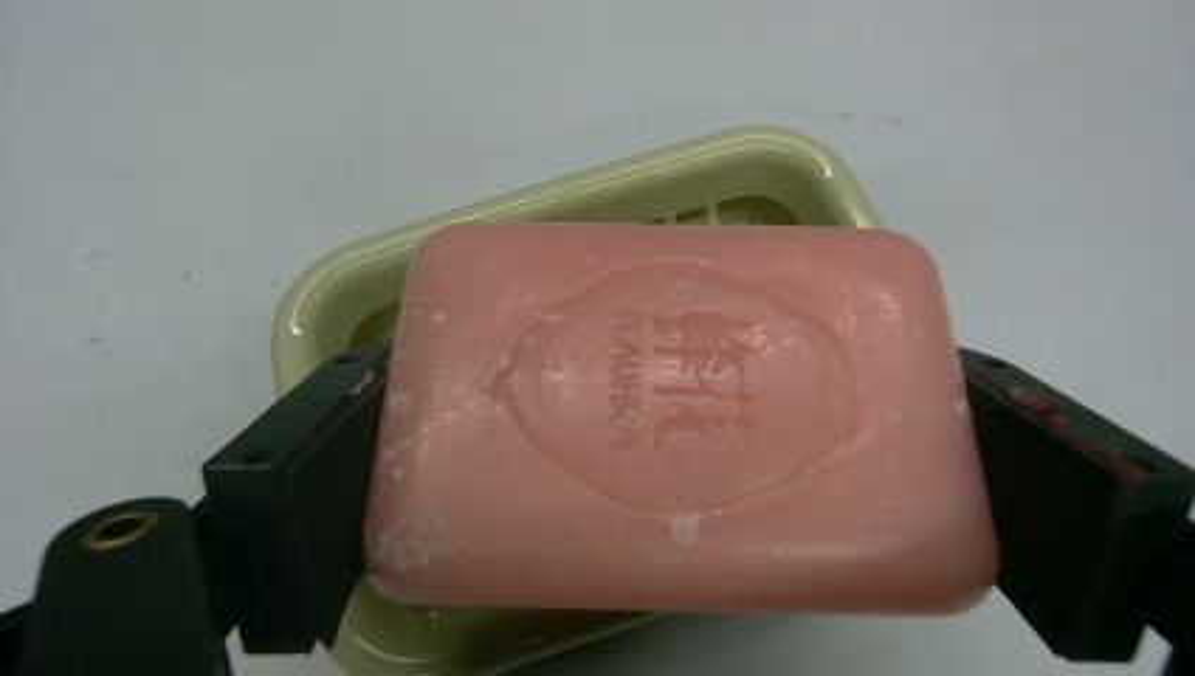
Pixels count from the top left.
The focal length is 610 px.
- What is the maximum extent of the pink soap bar near (677, 440)?
- 68mm
- gripper aperture needed for the pink soap bar near (677, 440)?
- 45mm
- What is the distance between the camera and the soap dish near (753, 176)?
- 133mm
